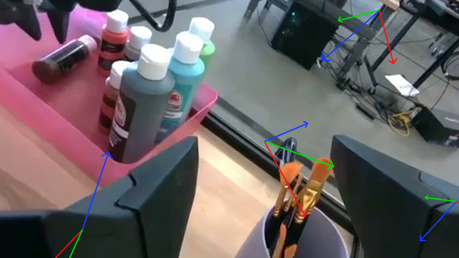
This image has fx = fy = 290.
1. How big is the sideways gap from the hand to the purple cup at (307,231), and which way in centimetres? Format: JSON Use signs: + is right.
{"right_cm": 4.6}
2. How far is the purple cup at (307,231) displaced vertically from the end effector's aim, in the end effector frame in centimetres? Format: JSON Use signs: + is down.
{"down_cm": 14.6}
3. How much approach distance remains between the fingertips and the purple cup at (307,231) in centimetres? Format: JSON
{"value_cm": 10.8}
